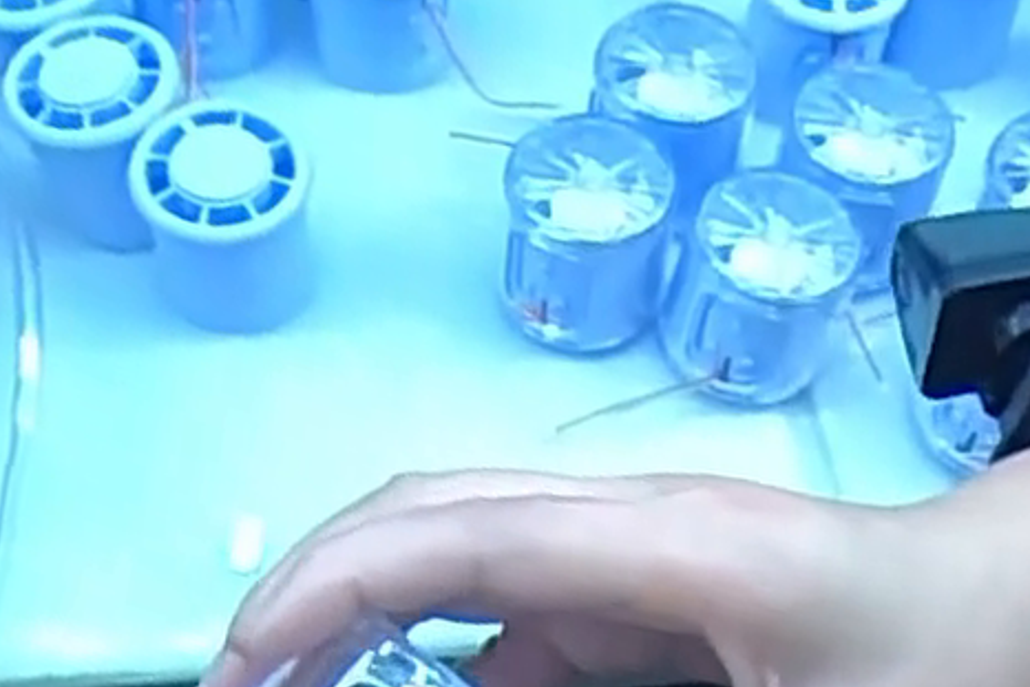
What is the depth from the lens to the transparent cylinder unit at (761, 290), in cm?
51.8
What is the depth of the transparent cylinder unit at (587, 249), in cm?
51.7
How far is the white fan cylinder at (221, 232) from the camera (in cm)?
51.3
